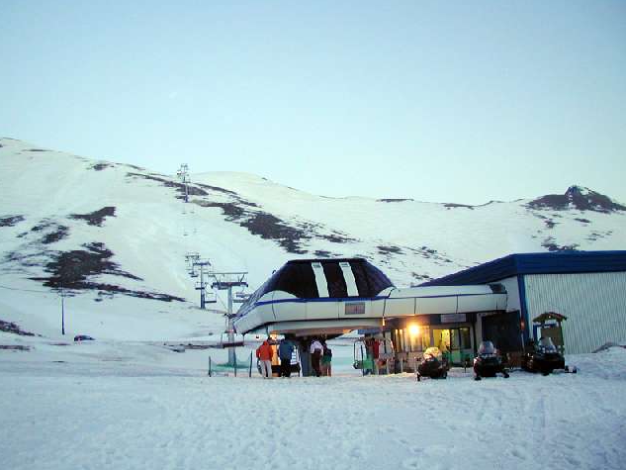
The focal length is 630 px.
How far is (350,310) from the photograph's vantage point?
29710 millimetres

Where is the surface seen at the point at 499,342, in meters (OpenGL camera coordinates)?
(9.00, -5.19, -30.40)

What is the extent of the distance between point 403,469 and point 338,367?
37.9 meters

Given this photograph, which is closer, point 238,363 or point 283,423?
point 283,423

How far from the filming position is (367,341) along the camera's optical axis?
111 ft

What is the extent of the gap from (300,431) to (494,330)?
22171 millimetres

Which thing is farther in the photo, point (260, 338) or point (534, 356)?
point (260, 338)

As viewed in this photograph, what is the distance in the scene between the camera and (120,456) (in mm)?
9402

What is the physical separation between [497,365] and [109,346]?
33.8m

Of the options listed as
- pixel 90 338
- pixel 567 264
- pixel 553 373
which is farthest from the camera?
pixel 90 338

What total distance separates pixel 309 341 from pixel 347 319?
3.56m

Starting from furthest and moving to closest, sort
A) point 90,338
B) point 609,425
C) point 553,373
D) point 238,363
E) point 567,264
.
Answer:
point 90,338 > point 238,363 > point 567,264 > point 553,373 > point 609,425

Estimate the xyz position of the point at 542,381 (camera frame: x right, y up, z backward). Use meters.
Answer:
(6.61, -4.22, -18.19)

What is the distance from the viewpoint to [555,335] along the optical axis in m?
26.8

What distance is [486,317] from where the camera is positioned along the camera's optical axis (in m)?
31.9

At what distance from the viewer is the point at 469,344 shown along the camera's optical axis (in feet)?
110

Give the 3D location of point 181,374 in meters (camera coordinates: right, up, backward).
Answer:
(-6.05, -6.42, -29.02)

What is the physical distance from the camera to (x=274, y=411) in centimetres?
1331

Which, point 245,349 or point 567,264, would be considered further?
point 245,349

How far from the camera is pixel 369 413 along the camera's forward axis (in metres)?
12.7

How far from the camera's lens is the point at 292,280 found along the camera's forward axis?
2997cm

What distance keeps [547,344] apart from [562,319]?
617 centimetres

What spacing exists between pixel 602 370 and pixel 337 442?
558 inches
